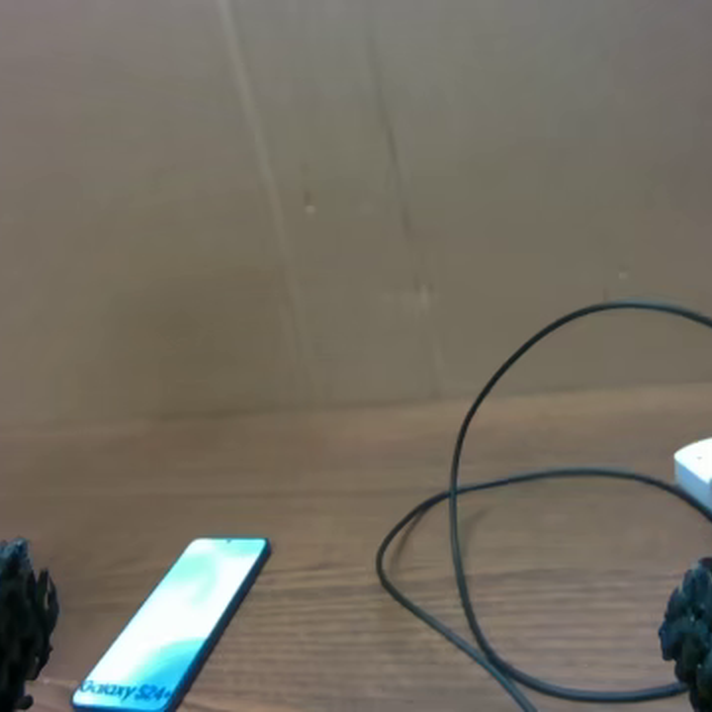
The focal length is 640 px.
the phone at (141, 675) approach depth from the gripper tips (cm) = 21.1
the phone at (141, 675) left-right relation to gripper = left
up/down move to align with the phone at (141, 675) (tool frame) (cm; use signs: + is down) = 28.4
